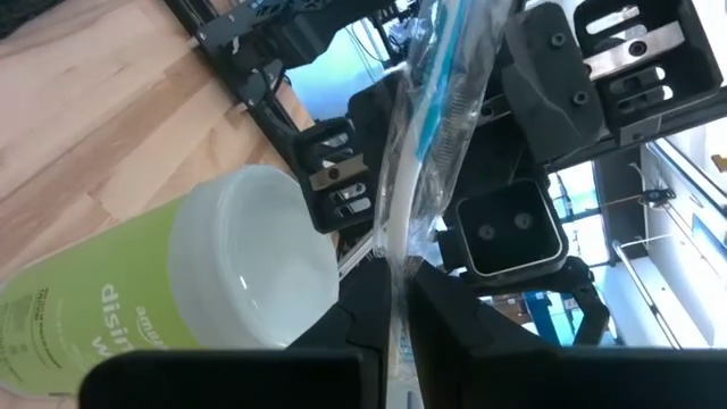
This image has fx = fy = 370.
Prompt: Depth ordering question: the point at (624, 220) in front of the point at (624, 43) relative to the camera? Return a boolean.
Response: False

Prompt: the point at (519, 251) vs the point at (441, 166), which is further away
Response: point at (519, 251)

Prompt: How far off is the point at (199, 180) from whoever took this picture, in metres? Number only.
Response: 0.448

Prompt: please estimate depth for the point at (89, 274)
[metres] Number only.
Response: 0.197

